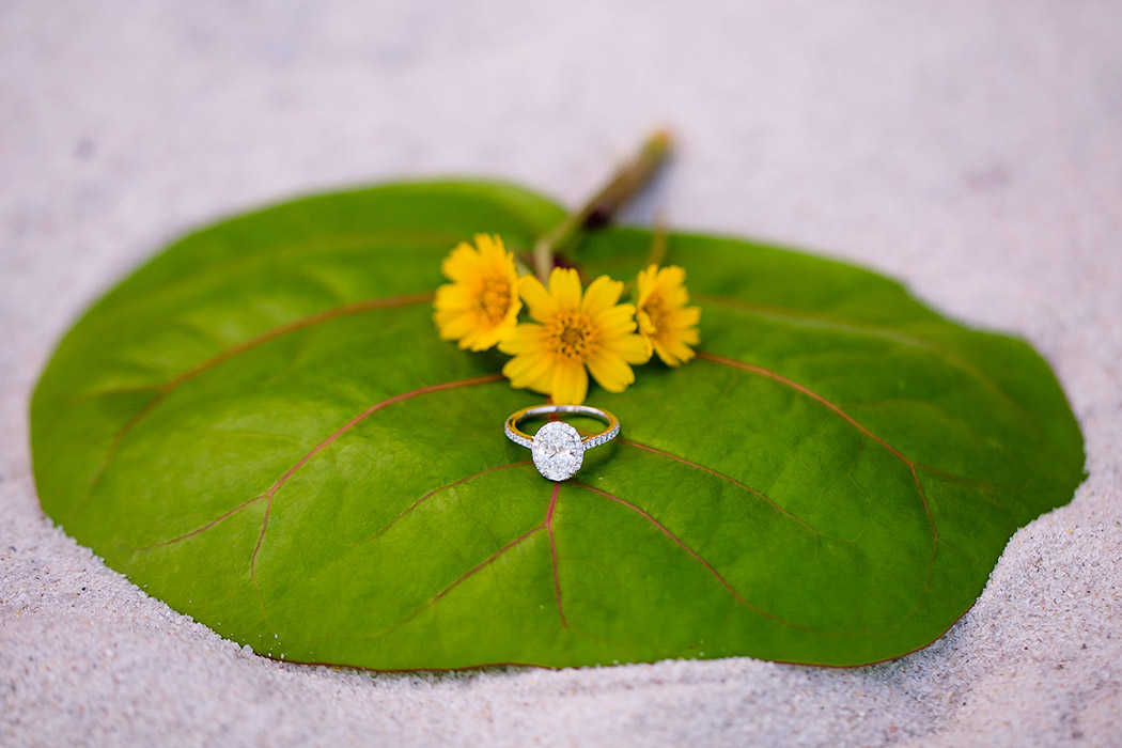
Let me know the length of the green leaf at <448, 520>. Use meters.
close to 0.19 meters

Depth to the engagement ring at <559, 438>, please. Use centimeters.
I'd estimate 17 centimeters.

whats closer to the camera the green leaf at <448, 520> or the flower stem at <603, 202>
Should be the green leaf.

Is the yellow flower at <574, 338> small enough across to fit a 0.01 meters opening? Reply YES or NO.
NO

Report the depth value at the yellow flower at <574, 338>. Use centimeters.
The camera is 18 centimeters from the yellow flower at <574, 338>.

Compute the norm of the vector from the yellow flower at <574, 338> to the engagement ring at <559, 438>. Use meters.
roughly 0.02 meters

